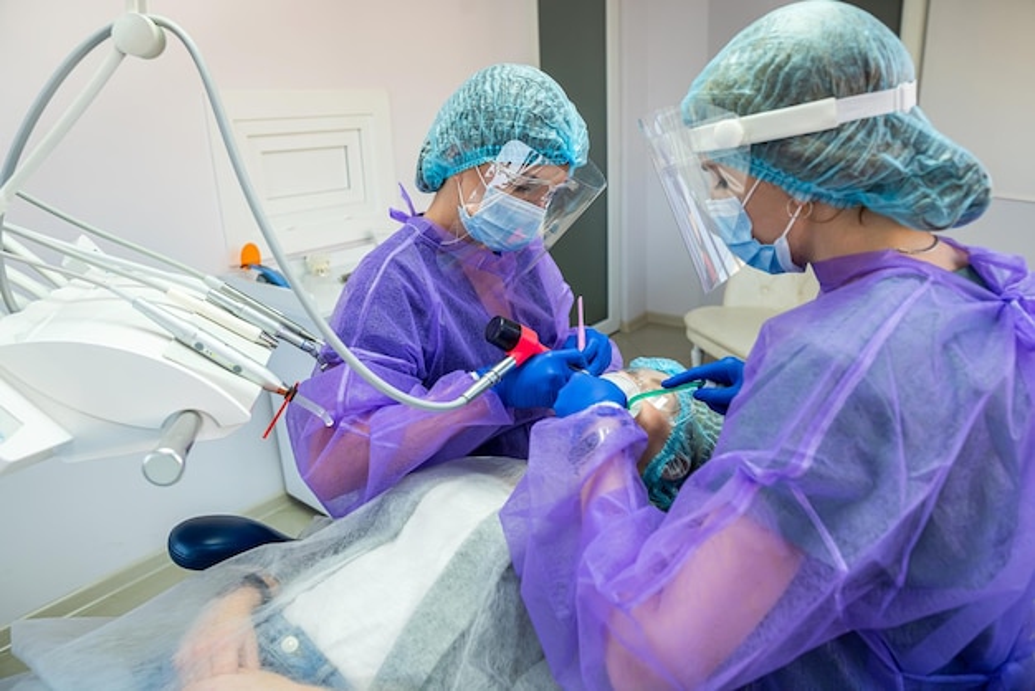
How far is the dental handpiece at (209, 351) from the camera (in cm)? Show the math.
Edges: (131, 301), (286, 392)
Real span ≈ 17.9 cm
Apparent span = √((286 − 131)² + (392 − 301)²) = 180 px
Focal length ≈ 730 px
Depth = focal length × real span / apparent span = 730 × 17.9 / 180 = 72.6 cm
